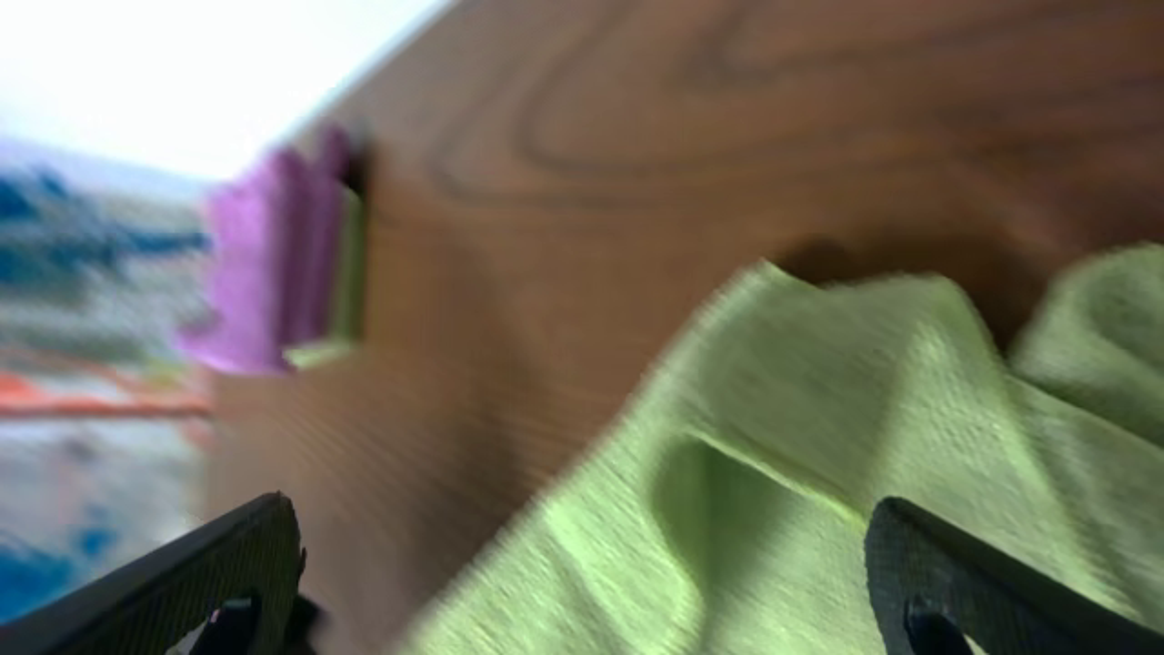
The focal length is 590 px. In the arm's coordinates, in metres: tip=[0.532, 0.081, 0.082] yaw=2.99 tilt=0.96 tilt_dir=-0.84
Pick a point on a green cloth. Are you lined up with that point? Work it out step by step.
Green cloth: at (830, 399)
Spot straight below the gripper: (787, 496)
Gap right in the image ≈ 0.008 m
Gap up in the image ≈ 0.023 m
Image right, in the arm's axes = (cos(yaw), sin(yaw)) = (cos(2.99), sin(2.99)) = (-0.989, 0.151)
Image up, in the arm's axes = (-sin(yaw), cos(yaw)) = (-0.151, -0.989)
Move = gap right · image right + gap up · image up = 0.008 · (-0.989, 0.151) + 0.023 · (-0.151, -0.989) = (-0.011, -0.022) m
New position = tip + move = (0.532, 0.081) + (-0.011, -0.022) = (0.521, 0.059) m
Distance to move = √((-0.011)² + (-0.022)²) = 0.025 m
Lined up (within 0.02 m)? 0.025 ≥ 0.02, so no
